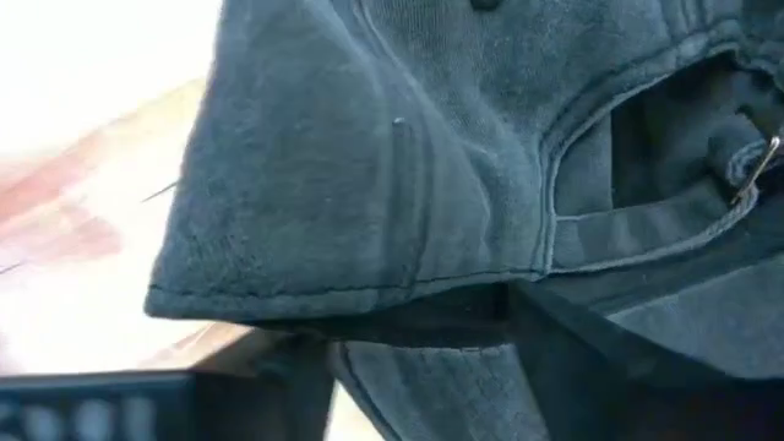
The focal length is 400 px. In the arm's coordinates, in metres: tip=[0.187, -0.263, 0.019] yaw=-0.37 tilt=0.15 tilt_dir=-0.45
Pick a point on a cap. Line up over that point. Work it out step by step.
Cap: pixel (369, 161)
Where the gripper would land: (432, 293)
Gap right in the image ≈ -0.017 m
Gap up in the image ≈ 0.038 m
Image right, in the arm's axes = (cos(yaw), sin(yaw)) = (cos(-0.37), sin(-0.37)) = (0.932, -0.362)
Image up, in the arm's axes = (-sin(yaw), cos(yaw)) = (0.362, 0.932)
Move = gap right × image right + gap up × image up = -0.017 × (0.932, -0.362) + 0.038 × (0.362, 0.932) = (-0.002, 0.042) m
Goal = tip + move = (0.187, -0.263) + (-0.002, 0.042) = (0.185, -0.221) m
Distance to move = √((-0.002)² + 0.042²) = 0.042 m
Already lined up (within 0.02 m)? 0.042 ≥ 0.02, so no
